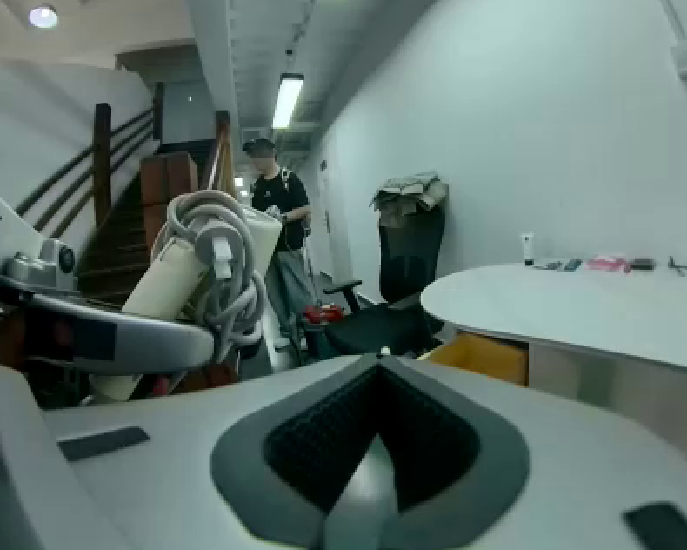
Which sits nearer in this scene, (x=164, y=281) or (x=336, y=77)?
(x=164, y=281)

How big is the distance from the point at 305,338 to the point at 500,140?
1637 mm

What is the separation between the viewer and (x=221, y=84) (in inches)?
76.70

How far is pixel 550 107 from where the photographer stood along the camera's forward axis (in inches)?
24.90

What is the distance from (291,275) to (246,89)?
2.153 metres

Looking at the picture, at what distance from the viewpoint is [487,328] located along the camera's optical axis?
489mm

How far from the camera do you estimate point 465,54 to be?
2.905 ft

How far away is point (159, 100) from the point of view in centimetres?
378.5

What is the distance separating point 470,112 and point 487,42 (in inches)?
12.93

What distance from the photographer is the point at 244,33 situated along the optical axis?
5.035 feet

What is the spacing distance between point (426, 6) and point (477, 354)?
1.758 m

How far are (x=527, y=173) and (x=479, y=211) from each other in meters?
0.320

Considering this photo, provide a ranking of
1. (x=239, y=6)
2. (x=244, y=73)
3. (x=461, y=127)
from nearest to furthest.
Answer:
(x=461, y=127)
(x=239, y=6)
(x=244, y=73)

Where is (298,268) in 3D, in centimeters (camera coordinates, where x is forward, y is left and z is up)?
(205.2, 34.9, 4.3)

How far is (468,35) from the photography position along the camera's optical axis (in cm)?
82.5

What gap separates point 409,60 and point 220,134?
6.148 ft

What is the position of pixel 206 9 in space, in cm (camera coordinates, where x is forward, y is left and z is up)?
(100.9, 87.4, 147.7)

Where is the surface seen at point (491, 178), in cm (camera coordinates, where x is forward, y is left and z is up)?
(99.4, -64.8, 41.4)

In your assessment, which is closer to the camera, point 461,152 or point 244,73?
point 461,152

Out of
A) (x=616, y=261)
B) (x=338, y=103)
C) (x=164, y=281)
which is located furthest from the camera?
(x=338, y=103)

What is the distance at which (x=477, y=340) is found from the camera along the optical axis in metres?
0.693

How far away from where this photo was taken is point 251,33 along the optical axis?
5.061ft

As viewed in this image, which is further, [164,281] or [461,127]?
[461,127]
